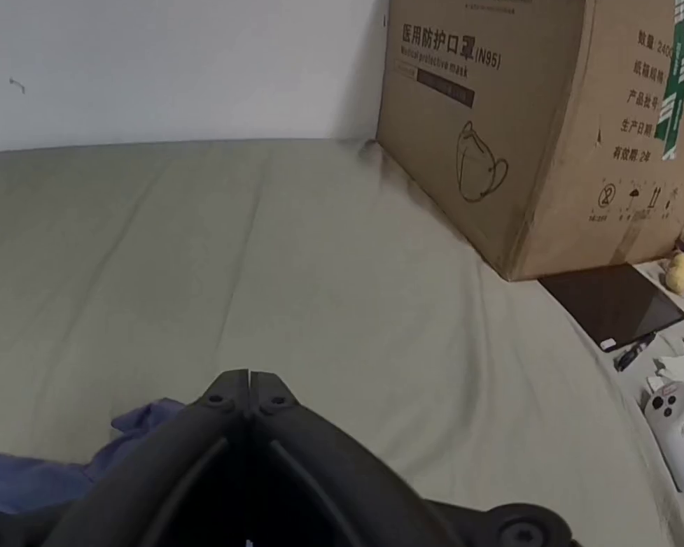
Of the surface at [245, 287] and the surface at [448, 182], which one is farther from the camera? The surface at [448, 182]
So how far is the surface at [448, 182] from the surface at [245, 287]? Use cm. ~43.4 cm
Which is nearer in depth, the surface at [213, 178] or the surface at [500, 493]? The surface at [500, 493]
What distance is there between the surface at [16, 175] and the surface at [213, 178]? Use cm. ~44.0 cm
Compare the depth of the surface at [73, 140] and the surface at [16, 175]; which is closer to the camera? The surface at [16, 175]
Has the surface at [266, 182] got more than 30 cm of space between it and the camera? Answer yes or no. Yes
